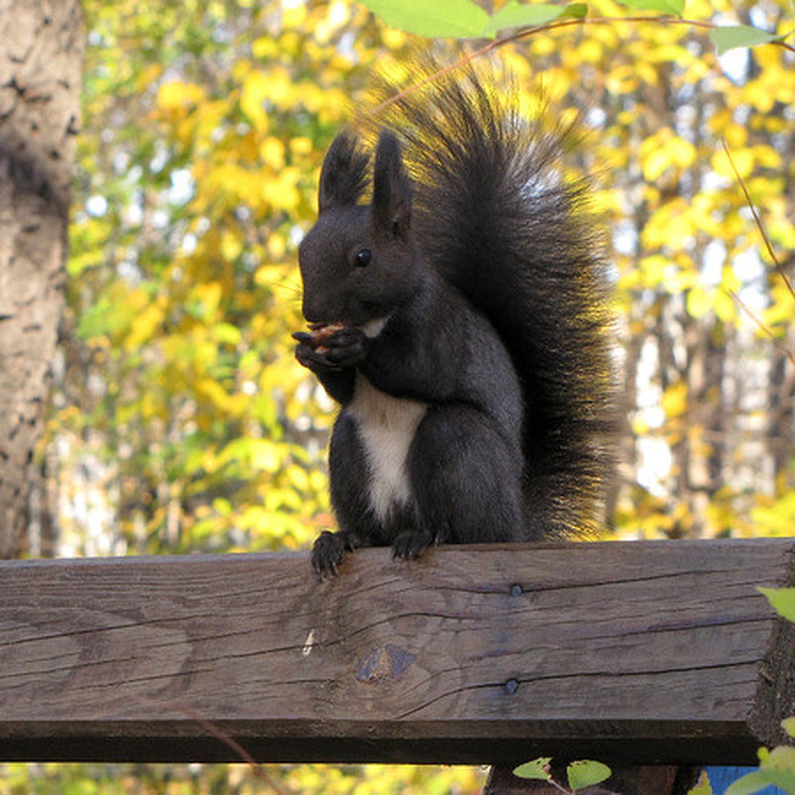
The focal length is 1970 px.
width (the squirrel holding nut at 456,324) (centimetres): 15
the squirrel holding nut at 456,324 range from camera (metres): 0.95
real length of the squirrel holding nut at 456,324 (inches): 9
